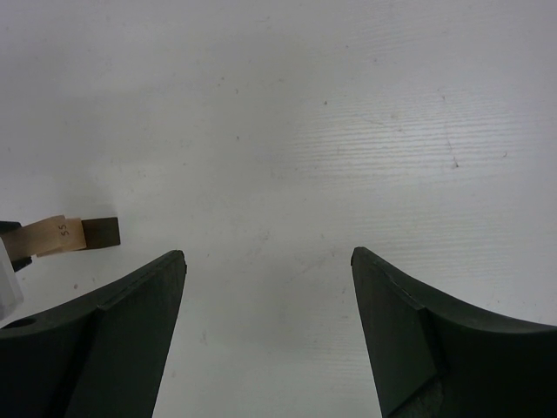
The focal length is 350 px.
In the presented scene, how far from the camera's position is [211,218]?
334 millimetres

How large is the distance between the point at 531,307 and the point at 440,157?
143 millimetres

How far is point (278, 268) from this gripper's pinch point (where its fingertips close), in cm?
17.6

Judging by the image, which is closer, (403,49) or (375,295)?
(375,295)

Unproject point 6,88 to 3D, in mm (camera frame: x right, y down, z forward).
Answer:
(-306, -137, 380)

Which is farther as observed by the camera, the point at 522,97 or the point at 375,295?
the point at 522,97

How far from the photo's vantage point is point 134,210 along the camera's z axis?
35.2cm

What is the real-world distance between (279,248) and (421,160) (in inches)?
5.77

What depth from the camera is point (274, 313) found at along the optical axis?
0.324 meters

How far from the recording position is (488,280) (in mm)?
284

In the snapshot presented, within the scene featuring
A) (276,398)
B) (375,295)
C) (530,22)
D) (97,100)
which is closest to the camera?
(375,295)

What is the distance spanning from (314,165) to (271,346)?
0.174 meters

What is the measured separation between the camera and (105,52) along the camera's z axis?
1.154 feet

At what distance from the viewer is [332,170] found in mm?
308

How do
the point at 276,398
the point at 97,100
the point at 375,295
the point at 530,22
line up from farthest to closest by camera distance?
the point at 97,100
the point at 276,398
the point at 530,22
the point at 375,295

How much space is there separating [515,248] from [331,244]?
0.151 meters

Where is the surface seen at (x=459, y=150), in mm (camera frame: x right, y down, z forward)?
(150, -51, 286)

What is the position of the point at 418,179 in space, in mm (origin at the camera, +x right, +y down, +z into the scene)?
(118, -27, 293)

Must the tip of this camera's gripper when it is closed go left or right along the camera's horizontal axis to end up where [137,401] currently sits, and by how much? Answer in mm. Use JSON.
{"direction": "left", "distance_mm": 36}

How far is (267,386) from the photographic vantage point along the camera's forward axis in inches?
12.93

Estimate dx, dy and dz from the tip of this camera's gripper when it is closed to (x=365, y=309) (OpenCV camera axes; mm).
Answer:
(37, 17, -21)

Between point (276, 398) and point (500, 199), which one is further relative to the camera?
point (276, 398)

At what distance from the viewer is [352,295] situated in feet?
1.011

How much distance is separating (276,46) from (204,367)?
317 millimetres

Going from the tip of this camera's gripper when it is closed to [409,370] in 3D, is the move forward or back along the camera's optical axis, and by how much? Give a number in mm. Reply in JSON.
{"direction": "back", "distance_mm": 64}

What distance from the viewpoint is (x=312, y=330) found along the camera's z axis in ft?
1.040

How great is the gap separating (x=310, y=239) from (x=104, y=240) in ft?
0.656
